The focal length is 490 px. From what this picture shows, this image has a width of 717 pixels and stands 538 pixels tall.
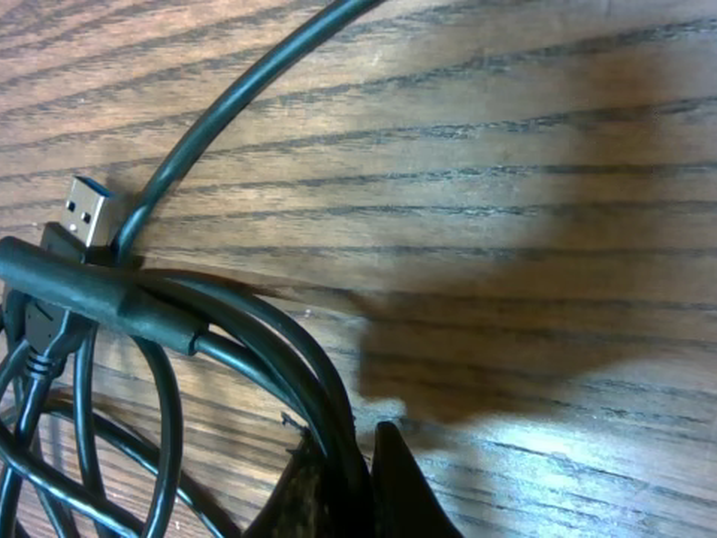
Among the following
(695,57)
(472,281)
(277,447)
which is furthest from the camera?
(277,447)

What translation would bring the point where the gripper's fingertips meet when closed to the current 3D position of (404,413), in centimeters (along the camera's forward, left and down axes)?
(1.0, -0.8, -0.3)

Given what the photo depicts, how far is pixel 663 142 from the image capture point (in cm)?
7.2

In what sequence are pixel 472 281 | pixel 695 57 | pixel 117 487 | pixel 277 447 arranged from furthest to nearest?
pixel 117 487, pixel 277 447, pixel 472 281, pixel 695 57

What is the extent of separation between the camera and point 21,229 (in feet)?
0.436

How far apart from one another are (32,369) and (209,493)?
58mm

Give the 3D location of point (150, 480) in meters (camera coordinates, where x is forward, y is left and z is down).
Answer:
(0.146, 0.063, 0.064)

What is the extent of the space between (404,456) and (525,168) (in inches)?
2.01

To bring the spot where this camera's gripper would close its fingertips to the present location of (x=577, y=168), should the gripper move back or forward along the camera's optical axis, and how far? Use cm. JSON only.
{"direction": "back", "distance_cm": 1.7}

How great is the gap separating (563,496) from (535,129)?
0.238ft

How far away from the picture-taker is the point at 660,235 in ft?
0.251

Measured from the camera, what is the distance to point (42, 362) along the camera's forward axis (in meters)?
0.115

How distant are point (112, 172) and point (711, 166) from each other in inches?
4.70

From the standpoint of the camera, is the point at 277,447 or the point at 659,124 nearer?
the point at 659,124

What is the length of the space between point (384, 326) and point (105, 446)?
105 mm

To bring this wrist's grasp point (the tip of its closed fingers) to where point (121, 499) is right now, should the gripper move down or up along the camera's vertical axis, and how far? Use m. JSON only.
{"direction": "down", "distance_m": 0.039}

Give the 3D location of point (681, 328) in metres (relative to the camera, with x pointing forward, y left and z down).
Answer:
(0.079, -0.054, 0.010)

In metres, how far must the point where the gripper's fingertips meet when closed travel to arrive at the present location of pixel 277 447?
0.037

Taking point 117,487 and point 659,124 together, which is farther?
point 117,487

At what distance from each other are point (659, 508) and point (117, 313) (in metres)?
0.108

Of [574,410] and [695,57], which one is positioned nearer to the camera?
[695,57]

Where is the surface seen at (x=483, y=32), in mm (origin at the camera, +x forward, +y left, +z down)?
(77, -20, -38)

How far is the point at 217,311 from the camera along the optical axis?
0.087 meters

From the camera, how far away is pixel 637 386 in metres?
0.085

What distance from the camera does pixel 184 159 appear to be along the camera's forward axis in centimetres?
10.5

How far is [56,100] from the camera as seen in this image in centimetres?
11.4

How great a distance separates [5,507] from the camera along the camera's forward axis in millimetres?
123
